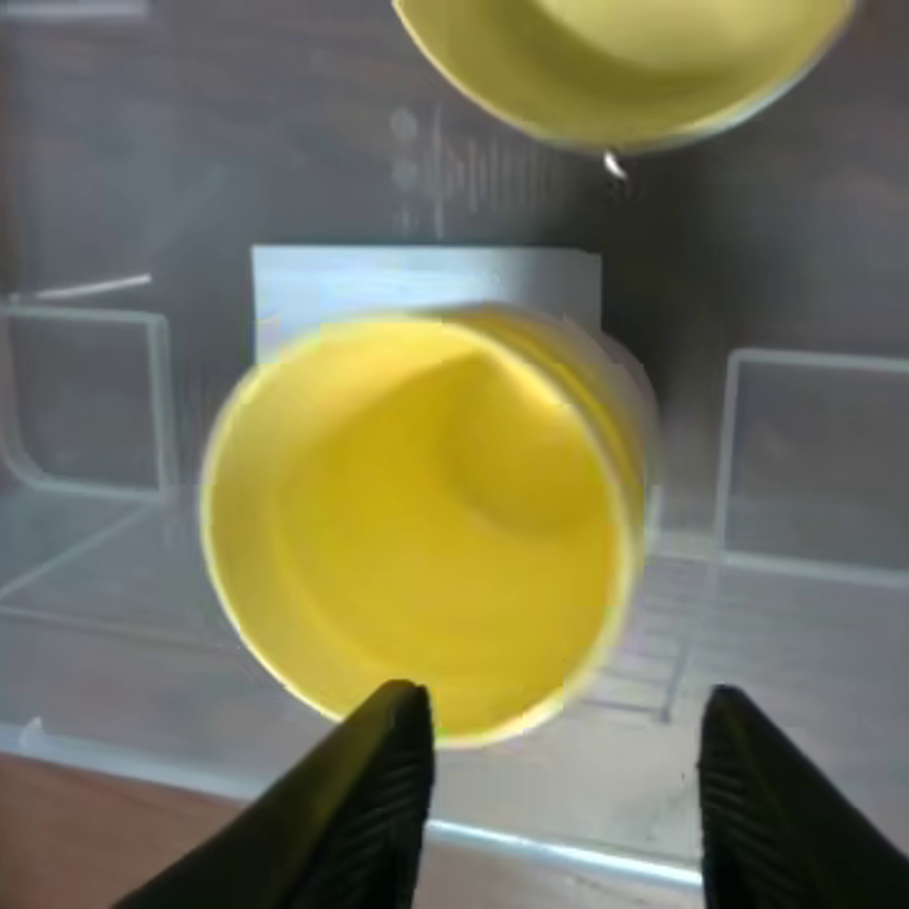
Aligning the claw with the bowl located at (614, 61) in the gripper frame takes 15 millimeters right and 75 millimeters up.
